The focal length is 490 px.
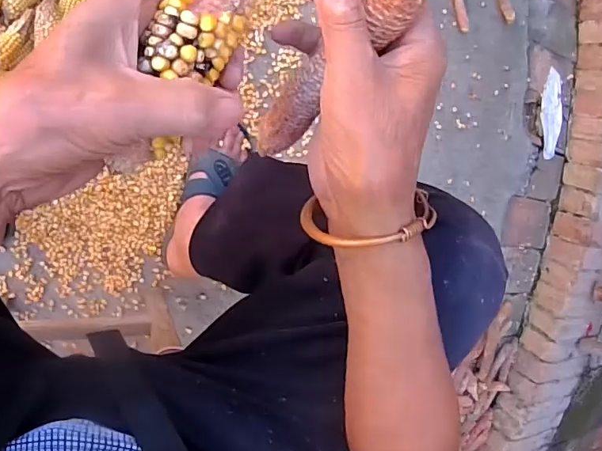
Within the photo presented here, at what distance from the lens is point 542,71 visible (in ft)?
3.171

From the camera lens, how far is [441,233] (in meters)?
0.340

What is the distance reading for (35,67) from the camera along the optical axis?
153 millimetres

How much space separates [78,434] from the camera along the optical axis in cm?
30.4

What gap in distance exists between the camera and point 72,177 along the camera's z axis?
18.9cm

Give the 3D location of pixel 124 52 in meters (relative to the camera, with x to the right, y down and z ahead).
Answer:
(-0.066, -0.068, 0.172)

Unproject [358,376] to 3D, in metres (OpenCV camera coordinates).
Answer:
(0.040, 0.096, 0.304)

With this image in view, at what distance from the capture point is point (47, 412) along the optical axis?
32.1 centimetres

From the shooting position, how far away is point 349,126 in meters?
0.198

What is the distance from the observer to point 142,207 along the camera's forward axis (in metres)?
0.696

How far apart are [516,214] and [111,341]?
89.8 centimetres

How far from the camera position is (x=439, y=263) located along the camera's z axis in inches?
13.18

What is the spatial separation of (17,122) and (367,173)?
0.459 ft

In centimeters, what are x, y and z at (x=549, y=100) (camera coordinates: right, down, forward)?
(58.2, -26.8, 98.1)

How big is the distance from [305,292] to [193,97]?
10.07 inches

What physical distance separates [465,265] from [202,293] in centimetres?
52.8
